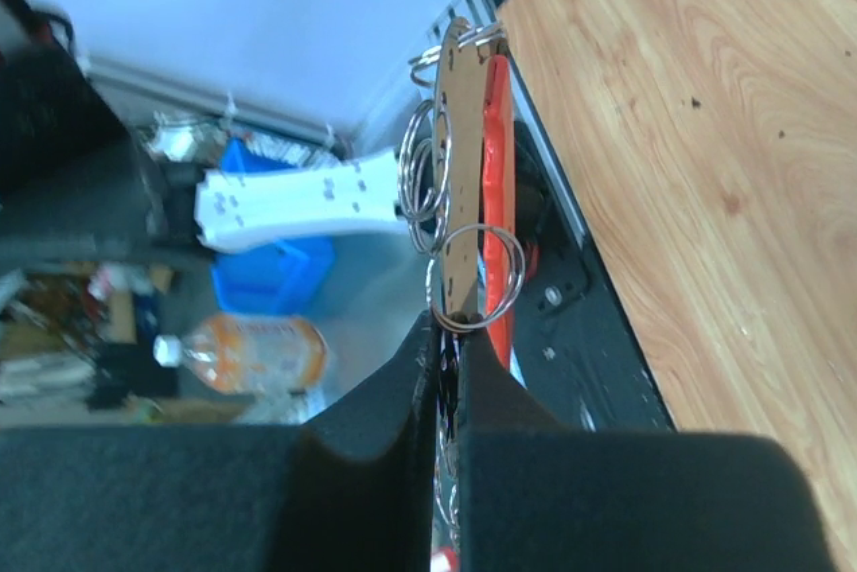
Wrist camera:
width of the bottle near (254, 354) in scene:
9.5 cm
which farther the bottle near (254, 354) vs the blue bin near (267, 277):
the blue bin
